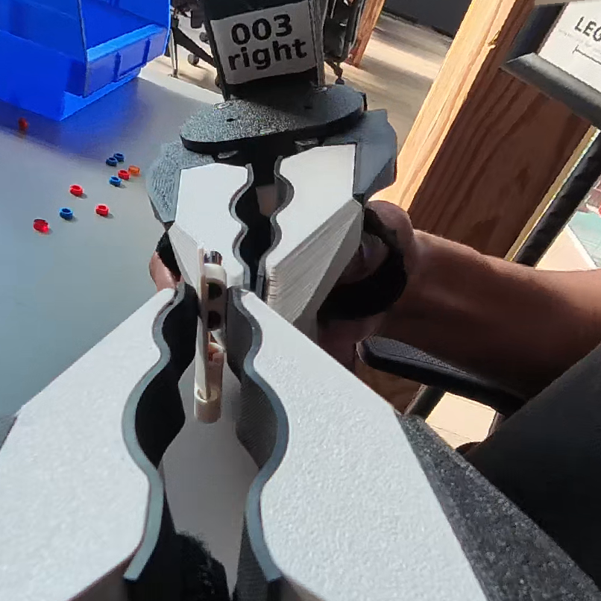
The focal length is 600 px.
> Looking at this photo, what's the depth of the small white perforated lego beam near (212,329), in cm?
14.2 centimeters
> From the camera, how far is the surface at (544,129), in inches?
31.3 inches
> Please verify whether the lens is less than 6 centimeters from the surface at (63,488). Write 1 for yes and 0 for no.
0
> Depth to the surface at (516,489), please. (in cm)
27.4 centimeters
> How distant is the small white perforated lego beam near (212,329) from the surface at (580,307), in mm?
252 millimeters
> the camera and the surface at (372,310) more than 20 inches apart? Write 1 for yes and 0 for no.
0
